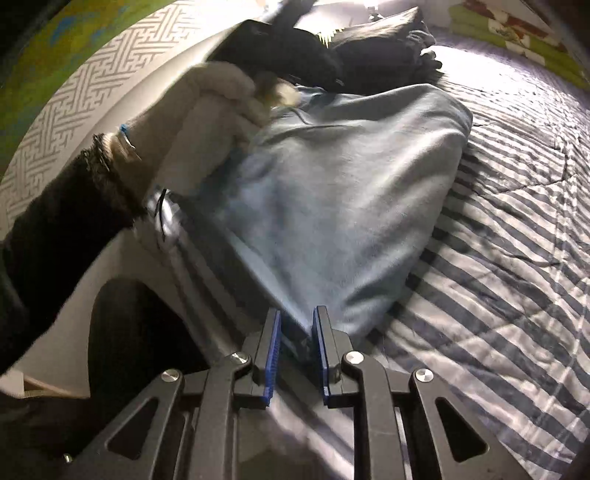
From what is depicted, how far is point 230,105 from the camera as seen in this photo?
157mm

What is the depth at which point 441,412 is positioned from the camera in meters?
0.049

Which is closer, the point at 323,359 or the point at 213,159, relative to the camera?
the point at 323,359

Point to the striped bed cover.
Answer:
[498,259]

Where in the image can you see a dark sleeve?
[55, 229]

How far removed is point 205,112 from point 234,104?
0.084 feet

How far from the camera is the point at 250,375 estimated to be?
7.4 cm

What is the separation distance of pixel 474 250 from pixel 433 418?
13.3cm

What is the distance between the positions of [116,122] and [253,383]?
547mm

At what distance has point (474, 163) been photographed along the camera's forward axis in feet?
0.516

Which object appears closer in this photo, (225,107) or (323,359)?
(323,359)

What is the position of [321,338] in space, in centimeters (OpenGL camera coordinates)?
(1.2, -3.8, -9.3)

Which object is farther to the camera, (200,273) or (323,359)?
(200,273)

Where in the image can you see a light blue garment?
[332, 203]

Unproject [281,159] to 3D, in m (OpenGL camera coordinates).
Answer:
(-0.010, 0.074, -0.177)

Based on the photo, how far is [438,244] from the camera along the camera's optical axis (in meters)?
0.145

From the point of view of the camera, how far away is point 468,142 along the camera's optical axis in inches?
6.73

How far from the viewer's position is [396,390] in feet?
0.205

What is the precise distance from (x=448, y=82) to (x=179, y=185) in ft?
1.420

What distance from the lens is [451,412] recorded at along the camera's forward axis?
0.046 m
